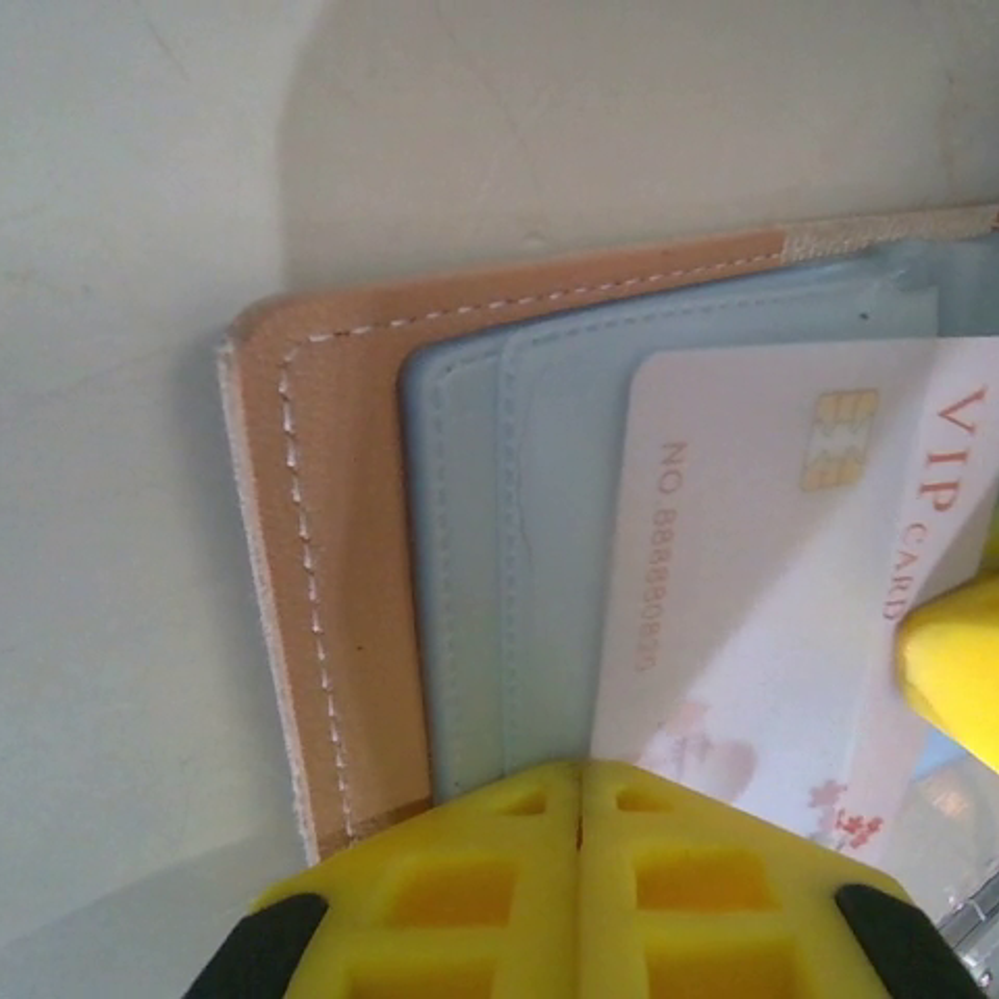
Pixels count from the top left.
quick check: the VIP card @ (775, 542) left or right of the tool tip
Options: left | right
right

Measure how far the card holder @ (306, 583) is from the gripper's fingertips.
Options: 46.2 cm | 9.8 cm | 4.5 cm | 21.3 cm
4.5 cm

How far in the gripper's pointing direction does the VIP card @ (775, 542) lie beyond the fingertips?
1.4 cm

